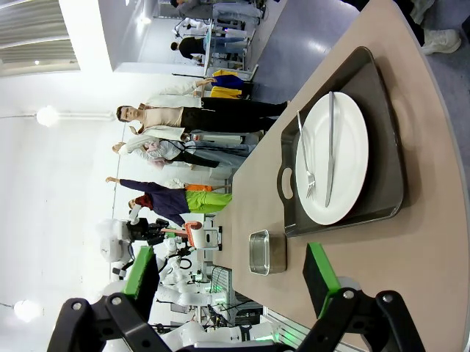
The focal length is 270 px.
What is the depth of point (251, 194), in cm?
107.7
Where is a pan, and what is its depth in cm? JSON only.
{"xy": [258, 251], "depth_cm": 84.1}
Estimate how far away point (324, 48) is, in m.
1.921
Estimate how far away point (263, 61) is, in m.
3.482
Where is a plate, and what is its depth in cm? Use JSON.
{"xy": [345, 158], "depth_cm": 44.9}
